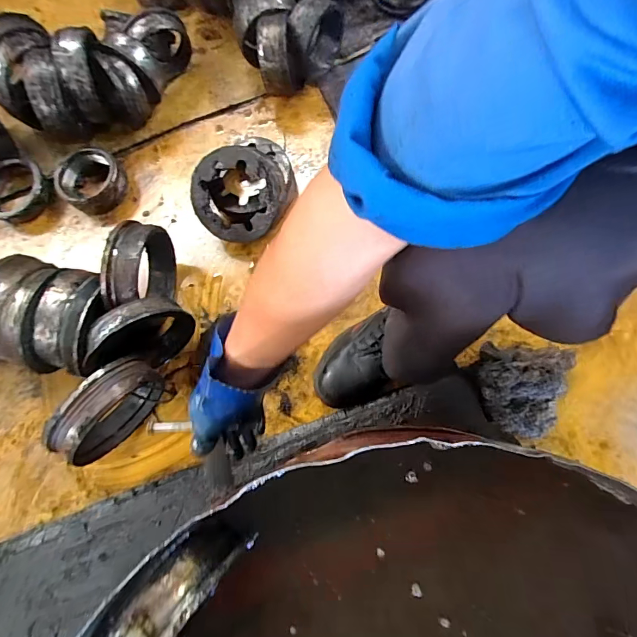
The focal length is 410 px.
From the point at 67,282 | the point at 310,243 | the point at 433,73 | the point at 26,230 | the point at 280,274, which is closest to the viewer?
the point at 433,73

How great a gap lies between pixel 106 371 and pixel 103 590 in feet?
1.162

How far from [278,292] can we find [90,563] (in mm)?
627

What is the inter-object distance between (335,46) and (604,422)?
2.933 feet

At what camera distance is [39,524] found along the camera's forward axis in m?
0.698

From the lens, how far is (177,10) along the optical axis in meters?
0.973

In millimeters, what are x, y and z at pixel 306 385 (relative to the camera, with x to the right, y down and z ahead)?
(-22, 118, 728)

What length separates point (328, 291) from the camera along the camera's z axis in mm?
313

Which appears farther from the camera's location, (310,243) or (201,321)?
(201,321)

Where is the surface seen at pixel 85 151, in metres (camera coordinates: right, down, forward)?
(-0.472, -0.338, 0.835)

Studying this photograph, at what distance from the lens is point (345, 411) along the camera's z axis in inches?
27.44

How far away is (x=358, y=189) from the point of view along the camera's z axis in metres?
0.220

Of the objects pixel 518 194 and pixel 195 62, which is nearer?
pixel 518 194

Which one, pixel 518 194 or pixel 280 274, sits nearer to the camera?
pixel 518 194

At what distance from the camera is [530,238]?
226 mm

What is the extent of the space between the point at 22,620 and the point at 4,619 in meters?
0.029

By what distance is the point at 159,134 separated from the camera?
0.896m

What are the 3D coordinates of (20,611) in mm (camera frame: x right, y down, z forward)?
(-463, 456, 642)

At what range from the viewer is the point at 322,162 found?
871 mm

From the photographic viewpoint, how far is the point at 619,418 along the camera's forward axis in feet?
2.195

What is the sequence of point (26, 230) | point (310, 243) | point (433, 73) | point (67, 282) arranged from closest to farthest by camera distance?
point (433, 73)
point (310, 243)
point (67, 282)
point (26, 230)

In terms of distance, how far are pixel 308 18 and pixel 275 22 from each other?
65 millimetres

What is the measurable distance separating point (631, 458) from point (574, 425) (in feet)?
0.284
